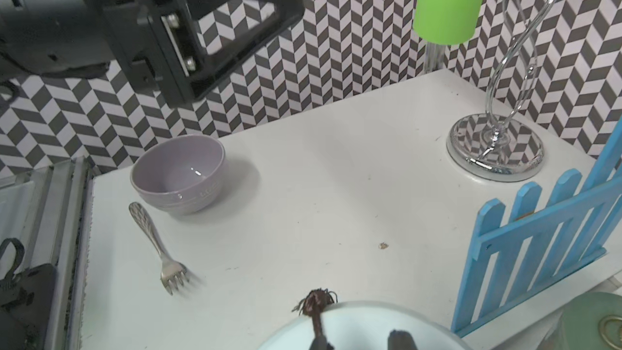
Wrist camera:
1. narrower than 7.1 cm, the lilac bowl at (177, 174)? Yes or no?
No
